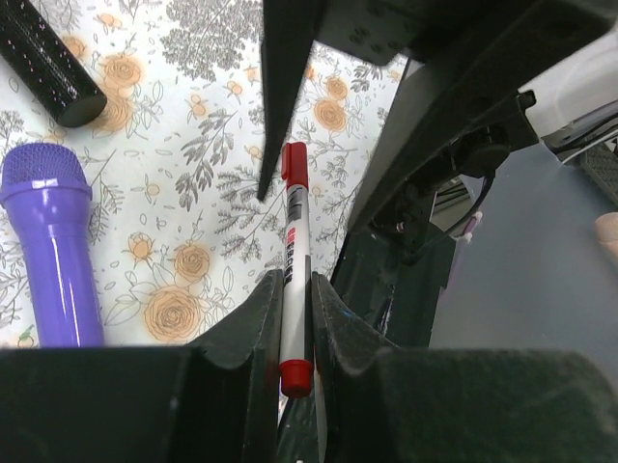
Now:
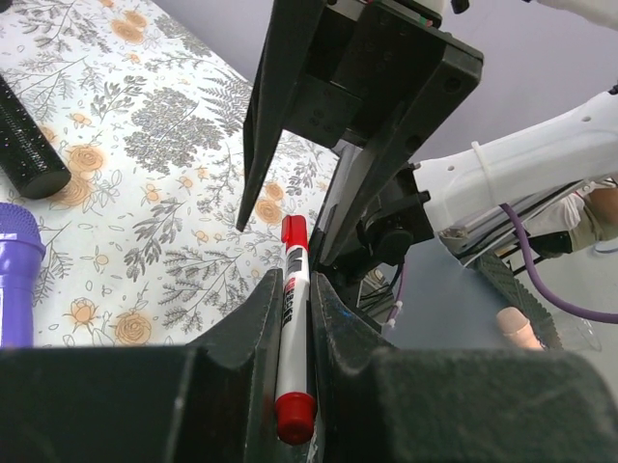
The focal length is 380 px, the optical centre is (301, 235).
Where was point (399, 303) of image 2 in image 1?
[478, 214]
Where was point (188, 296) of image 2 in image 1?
[245, 222]
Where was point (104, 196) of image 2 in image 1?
[147, 115]
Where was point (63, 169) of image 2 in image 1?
[95, 93]
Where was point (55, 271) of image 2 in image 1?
[108, 206]
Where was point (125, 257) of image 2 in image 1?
[176, 184]
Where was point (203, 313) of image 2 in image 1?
[261, 240]
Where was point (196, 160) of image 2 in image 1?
[245, 58]
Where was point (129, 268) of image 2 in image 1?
[182, 196]
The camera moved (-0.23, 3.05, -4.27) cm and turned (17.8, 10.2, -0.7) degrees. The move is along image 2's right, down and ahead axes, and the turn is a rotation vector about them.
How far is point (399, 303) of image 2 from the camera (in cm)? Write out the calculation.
In image 1: (478, 214)
Lens distortion: small
Without the rotation = (478, 214) rotated by (-17.8, -10.2, 0.7) degrees = (404, 334)
Parallax in y = 334 − 303 = 31 px
Pixels from centre = 334 − 235 = 99 px
Depth = (focal length × move down − pixels from centre × move ahead) / parallax = (380 × 3.05 − 99 × (-4.27)) / 31 = (1159 − (-422.73)) / 31 = 1581.73 / 31 = 51.0 cm
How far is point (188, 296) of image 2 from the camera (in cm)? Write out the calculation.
In image 1: (245, 222)
Lens distortion: small
Without the rotation = (245, 222) rotated by (-17.8, -10.2, 0.7) degrees = (168, 344)
Parallax in y = 344 − 296 = 48 px
Pixels from centre = 344 − 235 = 109 px
Depth = (focal length × move down − pixels from centre × move ahead) / parallax = (380 × 3.05 − 109 × (-4.27)) / 48 = (1159 − (-465.43)) / 48 = 1624.43 / 48 = 33.8 cm
